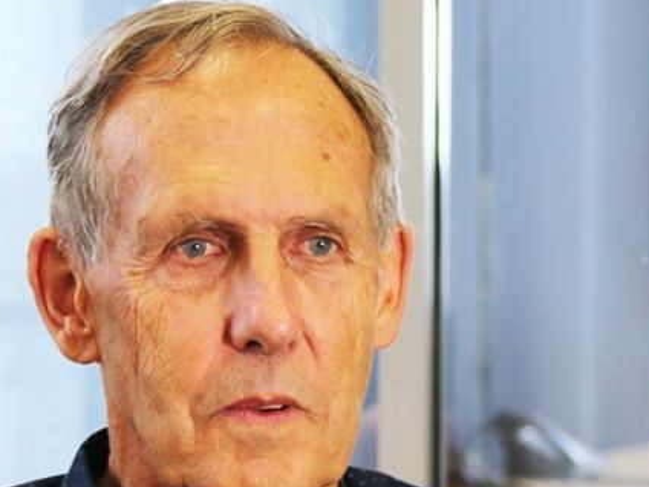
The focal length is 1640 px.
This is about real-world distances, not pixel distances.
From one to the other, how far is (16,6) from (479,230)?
0.92 meters

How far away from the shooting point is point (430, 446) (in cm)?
278

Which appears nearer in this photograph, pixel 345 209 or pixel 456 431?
pixel 345 209

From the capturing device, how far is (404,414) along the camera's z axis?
2768mm

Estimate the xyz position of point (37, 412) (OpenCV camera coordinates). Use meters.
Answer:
(-0.52, 0.31, 2.96)

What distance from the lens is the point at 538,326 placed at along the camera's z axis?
2.76 metres

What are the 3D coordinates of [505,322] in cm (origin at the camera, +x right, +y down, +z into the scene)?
(31, 13, 276)

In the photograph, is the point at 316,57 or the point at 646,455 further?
the point at 646,455

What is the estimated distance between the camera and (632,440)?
2.73 m

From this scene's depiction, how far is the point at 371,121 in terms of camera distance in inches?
58.9

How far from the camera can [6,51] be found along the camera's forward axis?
292 cm

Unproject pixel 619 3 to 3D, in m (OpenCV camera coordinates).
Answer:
(0.49, -0.40, 2.70)

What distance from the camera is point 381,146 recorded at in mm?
1513

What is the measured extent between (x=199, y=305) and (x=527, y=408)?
1.46m

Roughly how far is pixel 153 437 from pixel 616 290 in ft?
4.82

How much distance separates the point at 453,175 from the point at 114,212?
137 centimetres

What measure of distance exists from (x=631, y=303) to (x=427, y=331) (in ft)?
1.12

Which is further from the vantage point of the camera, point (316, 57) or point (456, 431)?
point (456, 431)

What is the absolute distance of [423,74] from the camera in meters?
2.70

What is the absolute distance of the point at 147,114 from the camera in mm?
1418

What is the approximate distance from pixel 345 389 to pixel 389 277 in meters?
0.16
